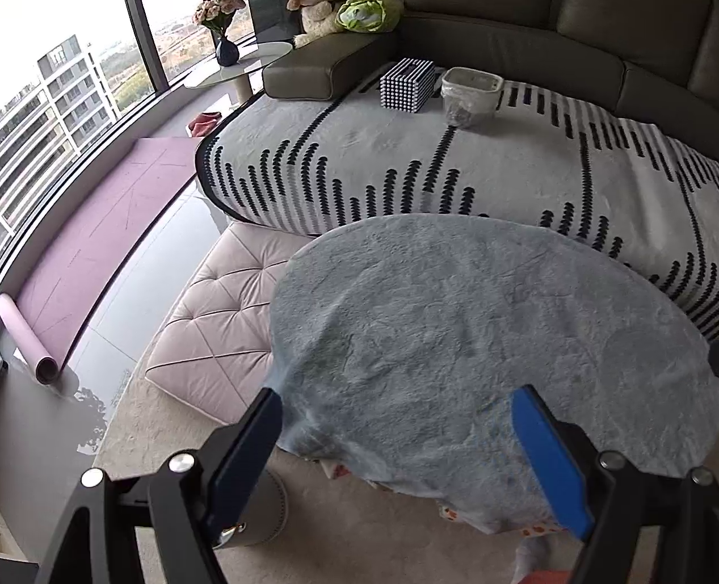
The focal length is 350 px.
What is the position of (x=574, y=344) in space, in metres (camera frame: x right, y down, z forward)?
(0.370, 0.090, 0.518)

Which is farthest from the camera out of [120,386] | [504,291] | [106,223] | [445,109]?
[106,223]

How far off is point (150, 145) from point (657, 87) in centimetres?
278.9

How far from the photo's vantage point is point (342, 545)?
0.71 metres

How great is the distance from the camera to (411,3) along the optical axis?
3.562 feet

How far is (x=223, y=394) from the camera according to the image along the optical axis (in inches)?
33.72

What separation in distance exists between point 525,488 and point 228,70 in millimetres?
1592

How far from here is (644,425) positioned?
0.41 m

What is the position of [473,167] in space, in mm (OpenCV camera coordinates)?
(265, -299, 760)

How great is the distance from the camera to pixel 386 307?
1.973 feet

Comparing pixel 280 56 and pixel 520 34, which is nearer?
pixel 520 34

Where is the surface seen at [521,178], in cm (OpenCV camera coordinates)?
(37.5, -27.2, 72.7)

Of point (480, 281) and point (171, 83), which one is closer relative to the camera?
point (480, 281)

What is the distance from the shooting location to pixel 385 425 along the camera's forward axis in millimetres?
487

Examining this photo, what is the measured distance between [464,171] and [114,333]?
1.36 metres

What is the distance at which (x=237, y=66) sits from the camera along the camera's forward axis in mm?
1141

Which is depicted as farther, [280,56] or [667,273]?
[280,56]

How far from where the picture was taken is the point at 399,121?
879mm

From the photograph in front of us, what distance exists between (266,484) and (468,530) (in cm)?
50.9

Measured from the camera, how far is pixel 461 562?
644mm

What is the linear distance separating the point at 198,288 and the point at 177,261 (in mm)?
329

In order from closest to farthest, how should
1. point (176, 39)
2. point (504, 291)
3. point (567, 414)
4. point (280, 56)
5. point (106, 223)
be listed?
point (567, 414) → point (504, 291) → point (280, 56) → point (106, 223) → point (176, 39)

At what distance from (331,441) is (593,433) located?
17.25 inches
